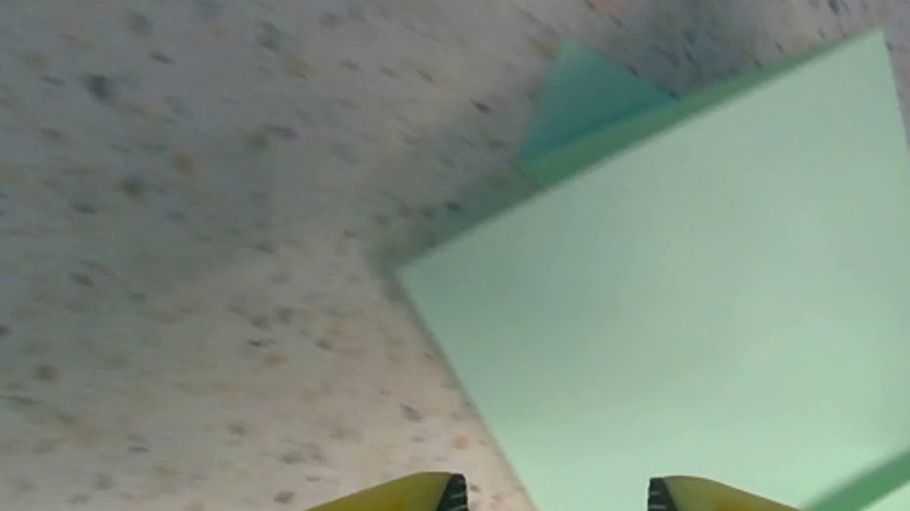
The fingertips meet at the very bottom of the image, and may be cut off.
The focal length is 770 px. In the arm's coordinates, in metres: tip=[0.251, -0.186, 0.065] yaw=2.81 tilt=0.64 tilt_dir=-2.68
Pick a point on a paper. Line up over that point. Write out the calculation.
Paper: pixel (715, 308)
Spot straight below the gripper: (421, 403)
Error right in the picture ≈ 0.050 m
Error up in the picture ≈ 0.018 m
Picture right, in the arm's axes = (cos(yaw), sin(yaw)) = (cos(2.81), sin(2.81)) = (-0.946, 0.326)
Picture up, in the arm's axes = (-sin(yaw), cos(yaw)) = (-0.326, -0.946)
Move = error right × picture right + error up × picture up = 0.050 × (-0.946, 0.326) + 0.018 × (-0.326, -0.946) = (-0.053, -0.001) m
Target = tip + move = (0.251, -0.186) + (-0.053, -0.001) = (0.198, -0.187) m
Length of the move = √((-0.053)² + (-0.001)²) = 0.053 m
Lined up already (within 0.02 m)? 0.053 ≥ 0.02, so no
